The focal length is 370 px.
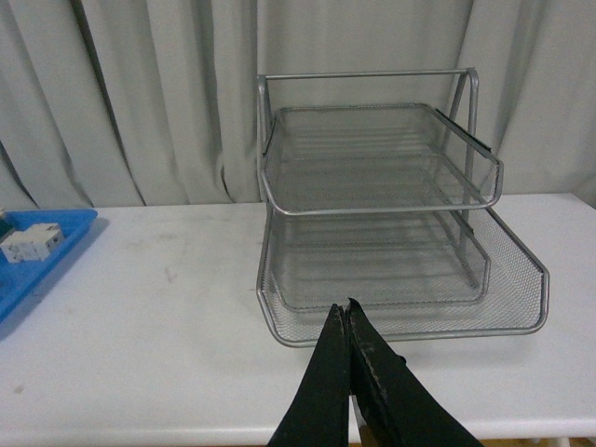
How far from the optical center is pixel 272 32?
0.565 metres

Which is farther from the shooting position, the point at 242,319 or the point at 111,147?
the point at 111,147

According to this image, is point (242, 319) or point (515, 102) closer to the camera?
point (242, 319)

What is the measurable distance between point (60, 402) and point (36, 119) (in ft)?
1.608

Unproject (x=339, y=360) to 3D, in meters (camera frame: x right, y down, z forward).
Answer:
(0.008, 0.027, 0.076)

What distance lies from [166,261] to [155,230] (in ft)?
0.333

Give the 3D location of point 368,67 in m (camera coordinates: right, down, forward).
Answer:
(0.117, -0.268, 0.617)

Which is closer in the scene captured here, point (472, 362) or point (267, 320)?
point (267, 320)

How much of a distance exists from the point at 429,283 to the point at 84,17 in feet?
2.129

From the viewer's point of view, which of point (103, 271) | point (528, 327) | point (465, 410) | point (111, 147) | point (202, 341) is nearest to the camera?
point (528, 327)

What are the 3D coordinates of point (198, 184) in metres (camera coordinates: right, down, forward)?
(-0.189, -0.082, 0.704)

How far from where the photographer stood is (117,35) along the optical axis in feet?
1.845

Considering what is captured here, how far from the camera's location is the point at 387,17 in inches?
22.63

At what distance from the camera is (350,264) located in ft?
1.869

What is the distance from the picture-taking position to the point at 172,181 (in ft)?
2.318

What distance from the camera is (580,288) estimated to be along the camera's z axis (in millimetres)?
506

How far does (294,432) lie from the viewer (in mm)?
59

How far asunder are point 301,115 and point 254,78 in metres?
0.112

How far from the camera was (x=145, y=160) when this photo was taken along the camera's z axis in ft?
2.235

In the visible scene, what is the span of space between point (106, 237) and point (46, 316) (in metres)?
0.191

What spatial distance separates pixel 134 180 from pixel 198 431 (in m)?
0.509

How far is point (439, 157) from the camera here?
0.610m

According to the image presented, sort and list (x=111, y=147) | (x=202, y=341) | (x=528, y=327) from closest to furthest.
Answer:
1. (x=528, y=327)
2. (x=202, y=341)
3. (x=111, y=147)
